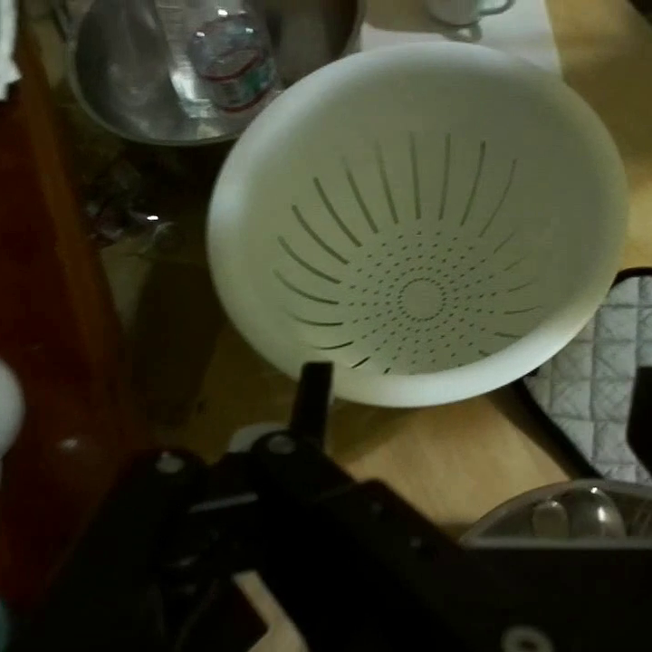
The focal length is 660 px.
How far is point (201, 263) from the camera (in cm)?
61.3
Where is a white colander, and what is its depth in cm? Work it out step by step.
Position in the image: (417, 388)
Edges: (205, 233), (626, 216)
Apparent size = √((626 − 205)² + (233 − 216)²) = 421 px
True size ≈ 26.2 cm
Depth = focal length × true size ÷ apparent size = 660 × 26.2 ÷ 421 = 41.1 cm
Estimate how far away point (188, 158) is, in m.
0.519
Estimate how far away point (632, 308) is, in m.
0.522
